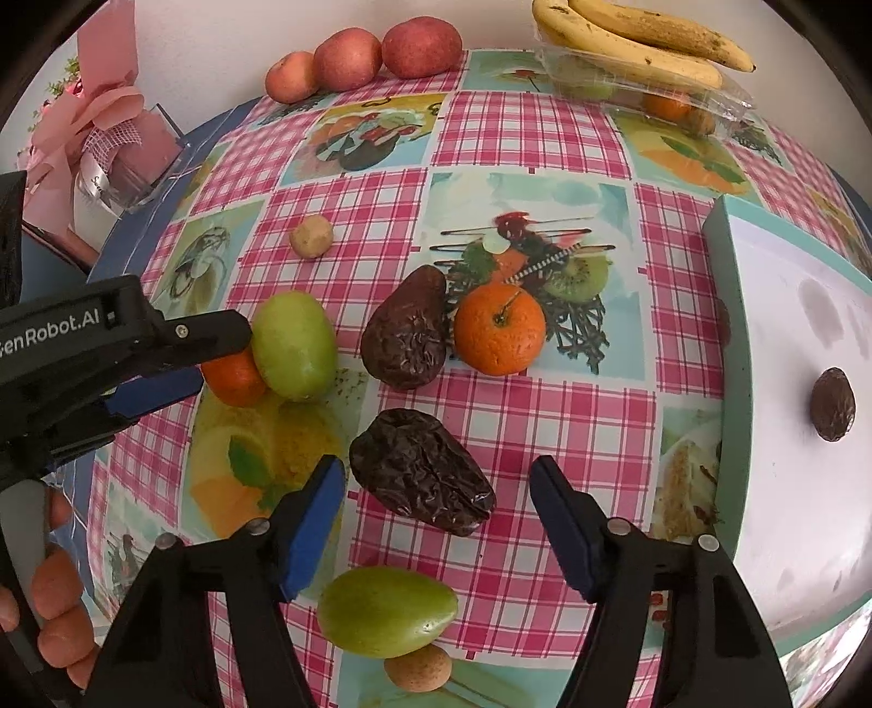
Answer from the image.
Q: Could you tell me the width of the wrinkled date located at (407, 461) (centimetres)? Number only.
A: 3.4
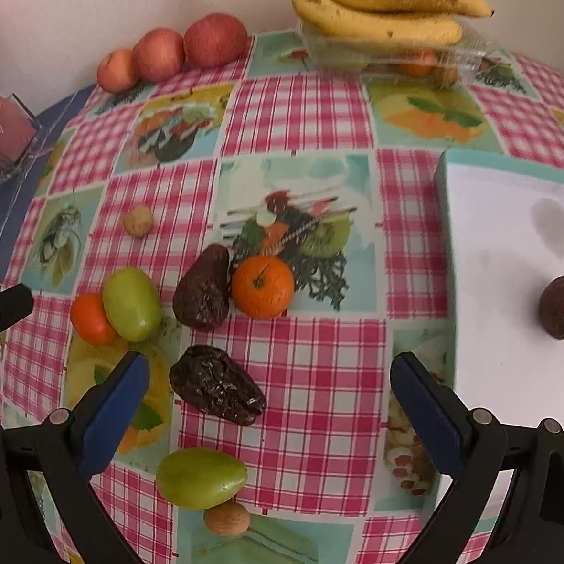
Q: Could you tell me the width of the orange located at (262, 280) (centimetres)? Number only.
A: 3.5
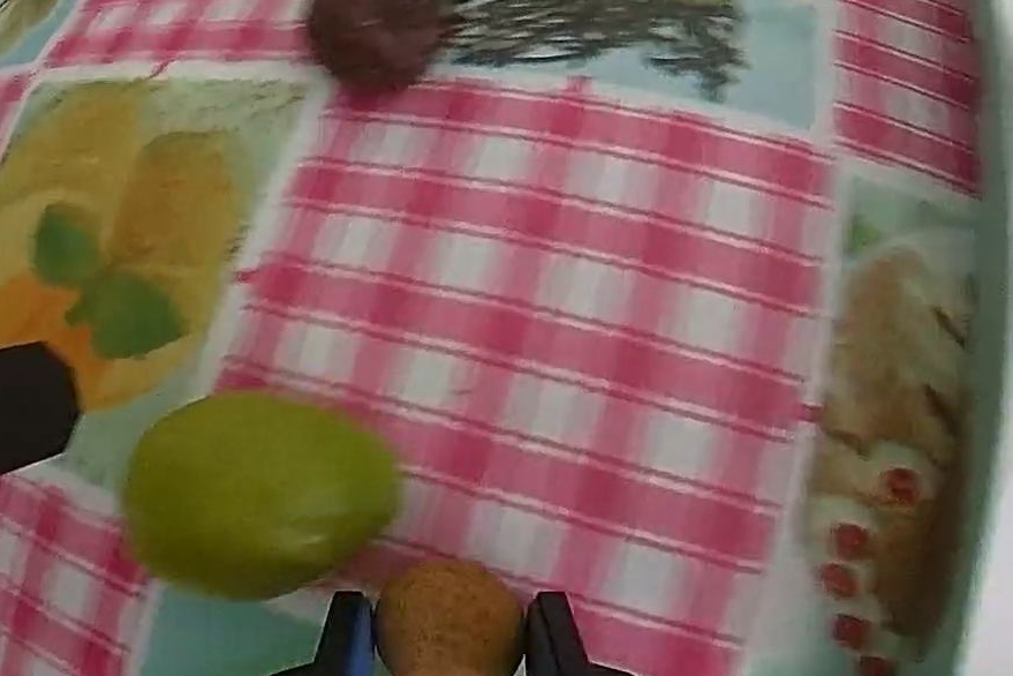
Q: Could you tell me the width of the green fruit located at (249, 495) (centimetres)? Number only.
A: 4.7
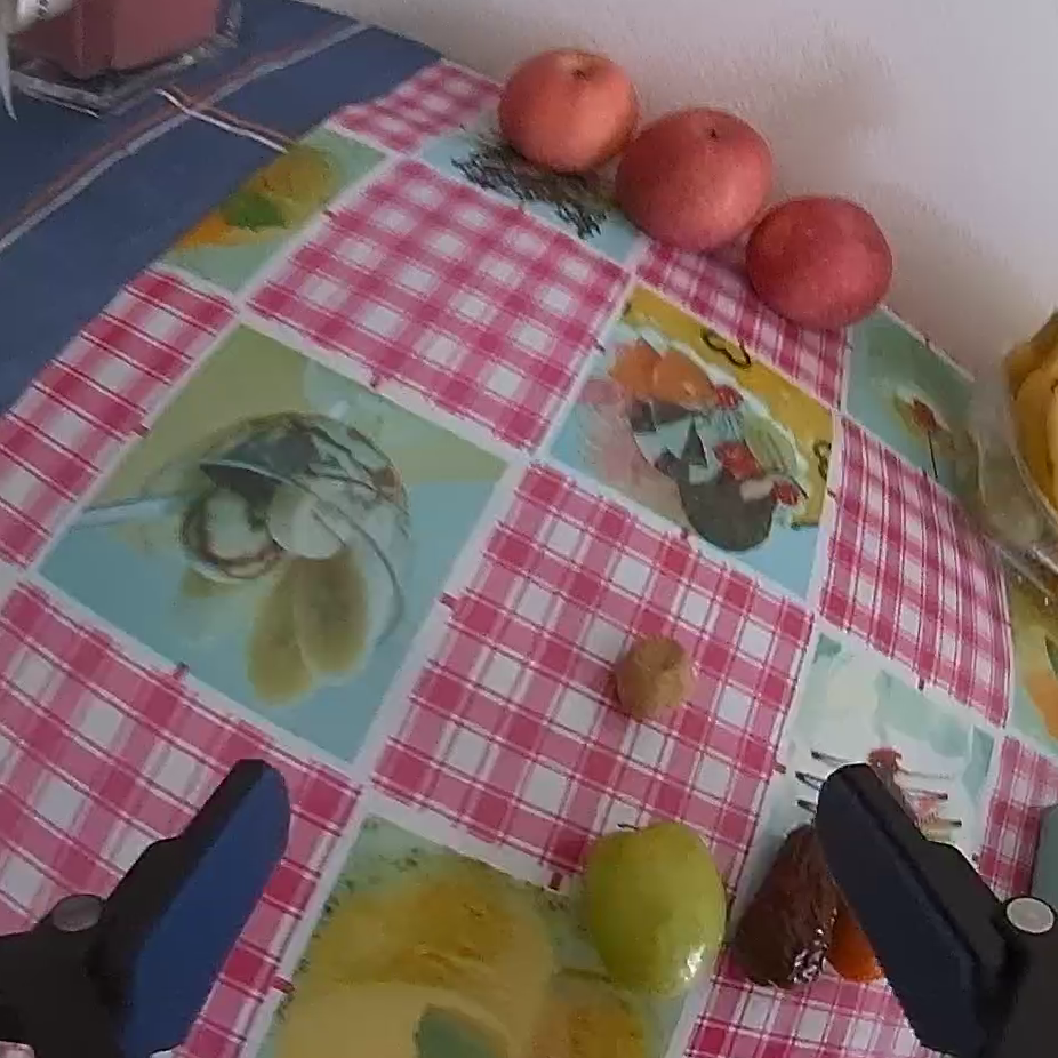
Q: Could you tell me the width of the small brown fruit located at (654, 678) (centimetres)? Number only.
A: 2.4
